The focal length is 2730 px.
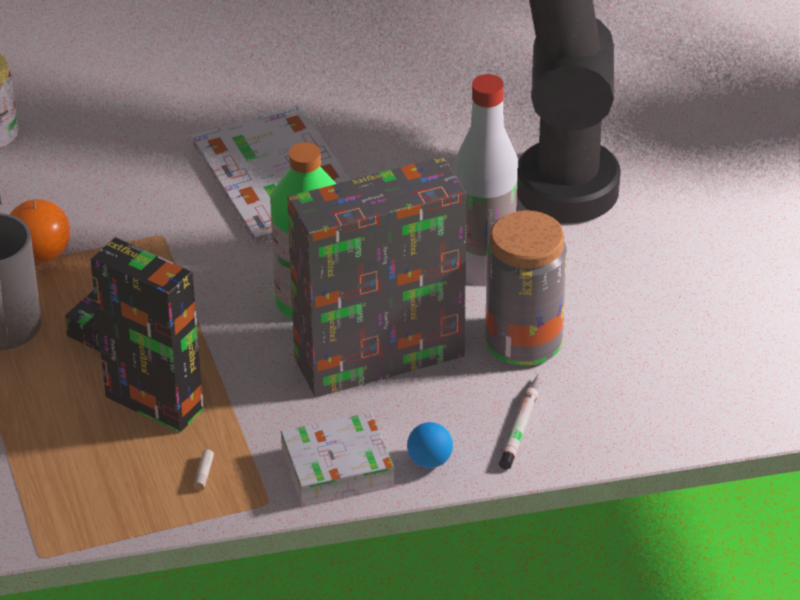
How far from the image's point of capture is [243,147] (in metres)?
2.861

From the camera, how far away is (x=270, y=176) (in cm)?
282.5

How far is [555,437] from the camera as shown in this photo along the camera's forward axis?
2555 millimetres

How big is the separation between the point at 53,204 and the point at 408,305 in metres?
0.403

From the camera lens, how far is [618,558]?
339.0 cm

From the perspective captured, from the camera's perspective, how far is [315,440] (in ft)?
8.254

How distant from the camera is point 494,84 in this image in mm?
2578

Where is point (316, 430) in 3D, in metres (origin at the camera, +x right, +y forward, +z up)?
(-0.077, 2.525, -0.121)

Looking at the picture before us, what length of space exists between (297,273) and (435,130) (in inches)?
16.34

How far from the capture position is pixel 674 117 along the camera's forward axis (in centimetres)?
290.9

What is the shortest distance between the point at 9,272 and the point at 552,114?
555mm

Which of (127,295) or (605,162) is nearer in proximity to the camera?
(127,295)

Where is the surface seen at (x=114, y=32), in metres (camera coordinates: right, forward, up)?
(-0.317, 3.029, 0.297)

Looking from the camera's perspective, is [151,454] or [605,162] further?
[605,162]

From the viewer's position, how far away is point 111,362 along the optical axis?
255.7 centimetres

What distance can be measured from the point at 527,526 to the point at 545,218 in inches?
36.76

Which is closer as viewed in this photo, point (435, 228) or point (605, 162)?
point (435, 228)

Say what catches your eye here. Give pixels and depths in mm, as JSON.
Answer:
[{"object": "marker", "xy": [519, 425], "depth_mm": 2549}, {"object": "battery", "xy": [203, 470], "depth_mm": 2511}]
